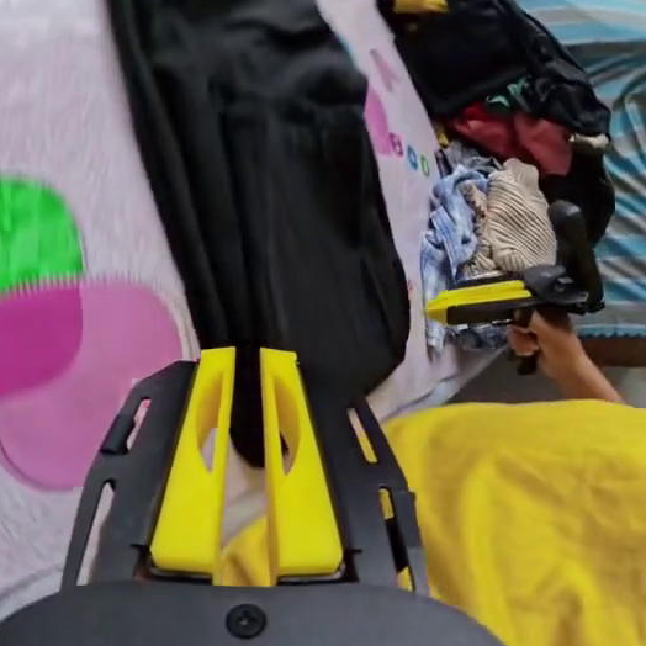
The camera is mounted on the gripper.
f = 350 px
The distance between the lens and the surface at (374, 550) is 6.3 centimetres.
The distance from the camera to the surface at (126, 109) is 20.0 centimetres.
The camera's distance to the surface at (287, 371) comes out to 11.1 centimetres.
The depth of the surface at (456, 345) is 72.2 centimetres.
